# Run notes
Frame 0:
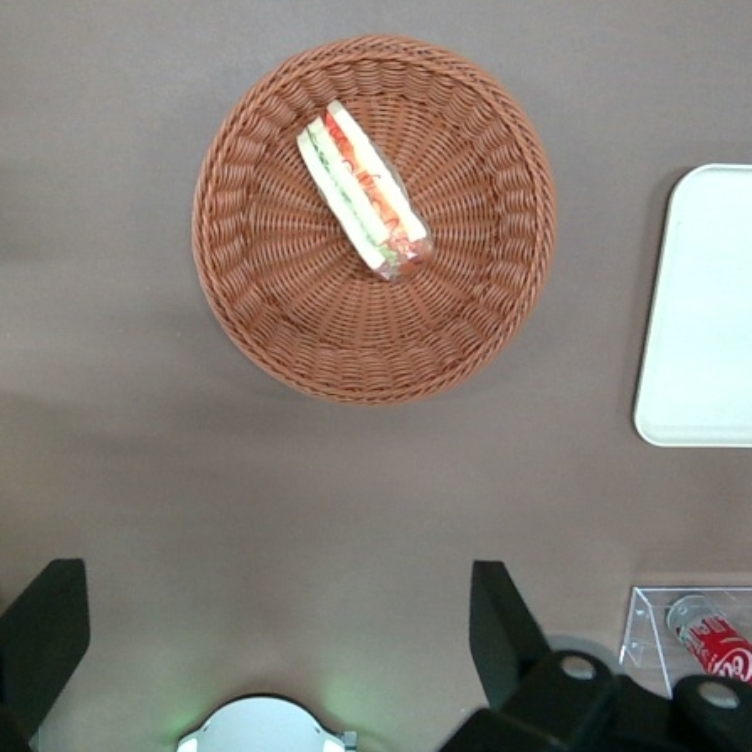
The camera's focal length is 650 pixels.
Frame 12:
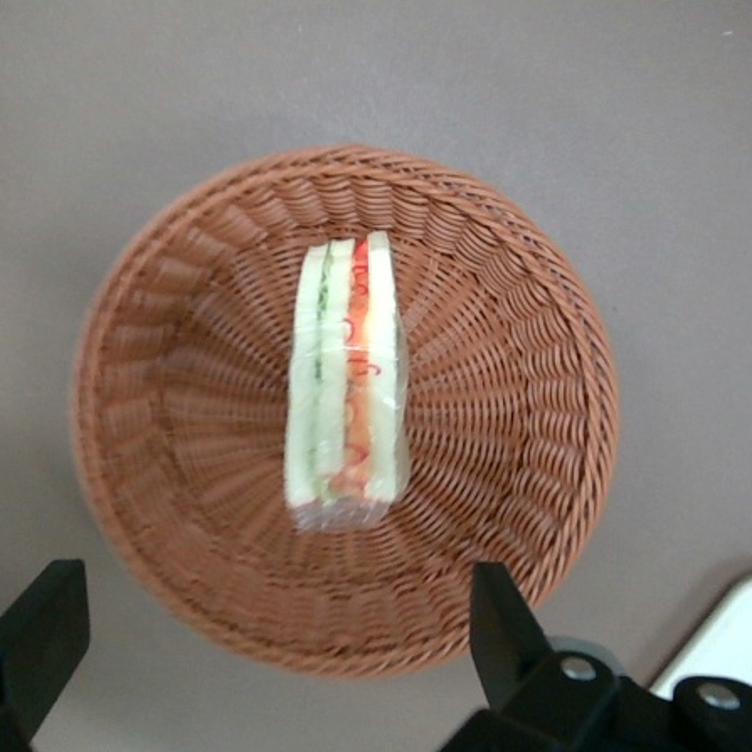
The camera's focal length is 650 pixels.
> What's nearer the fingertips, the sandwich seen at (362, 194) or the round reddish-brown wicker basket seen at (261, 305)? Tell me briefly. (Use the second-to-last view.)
That would be the sandwich.
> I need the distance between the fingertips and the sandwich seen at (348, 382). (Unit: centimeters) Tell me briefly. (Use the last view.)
I'd put it at 13.7 centimeters.
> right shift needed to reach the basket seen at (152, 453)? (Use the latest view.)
no
